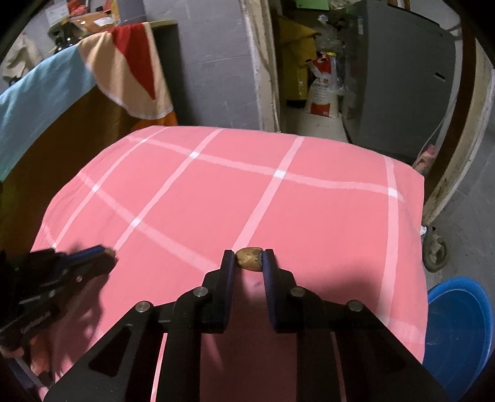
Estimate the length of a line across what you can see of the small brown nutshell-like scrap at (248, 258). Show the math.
Actual size ≈ 1.5 cm
Edge pixels: (248, 270), (249, 247)
Apparent size = √((249 − 248)² + (270 − 247)²) = 23 px
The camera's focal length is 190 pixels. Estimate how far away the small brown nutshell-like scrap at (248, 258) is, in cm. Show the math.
Distance from the camera = focal length × actual size ÷ apparent size = 190 × 1.5 ÷ 23 = 12.4 cm
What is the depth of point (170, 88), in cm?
52.2
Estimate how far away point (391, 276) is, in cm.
8.4
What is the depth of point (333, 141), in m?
0.194
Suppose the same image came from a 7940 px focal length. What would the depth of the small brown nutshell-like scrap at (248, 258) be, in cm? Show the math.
Distance from the camera = focal length × actual size ÷ apparent size = 7940 × 1.5 ÷ 23 = 517.8 cm
